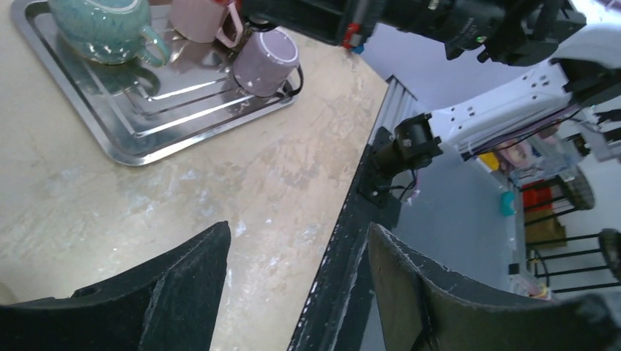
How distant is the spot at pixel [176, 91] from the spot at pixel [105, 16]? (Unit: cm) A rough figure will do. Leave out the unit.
13
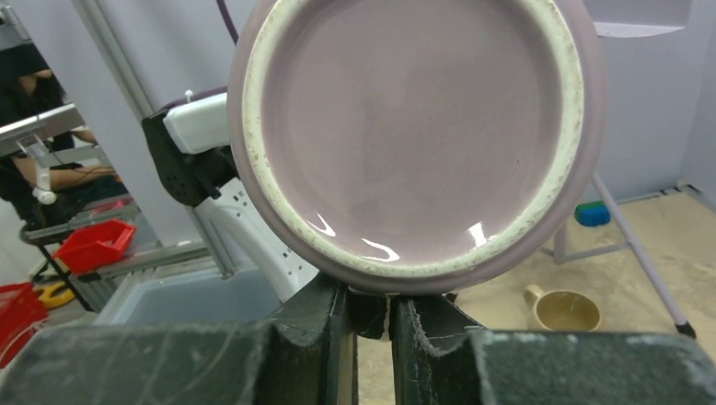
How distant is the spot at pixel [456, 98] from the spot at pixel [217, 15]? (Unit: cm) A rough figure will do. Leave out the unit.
71
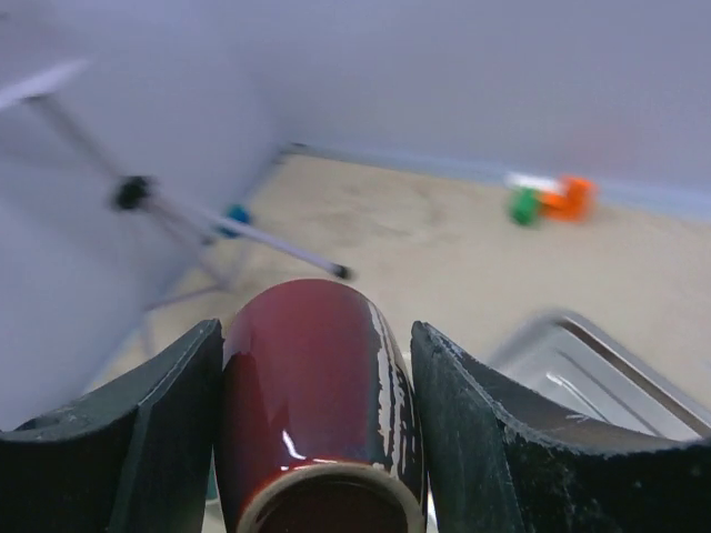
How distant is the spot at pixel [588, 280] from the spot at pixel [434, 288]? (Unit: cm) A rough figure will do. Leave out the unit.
18
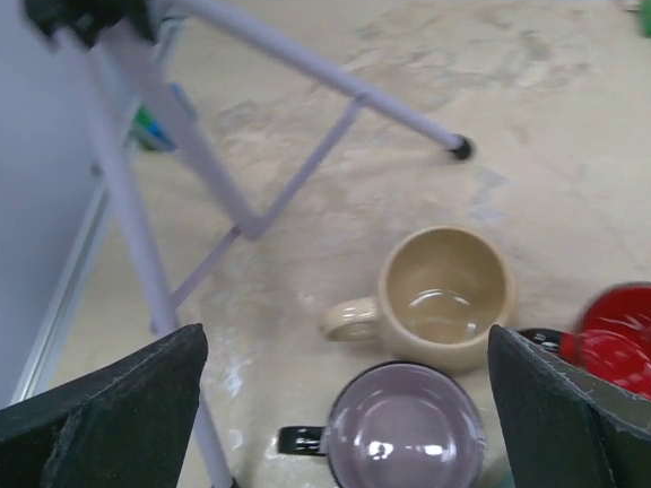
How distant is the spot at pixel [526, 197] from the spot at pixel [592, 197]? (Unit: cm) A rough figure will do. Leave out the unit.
6
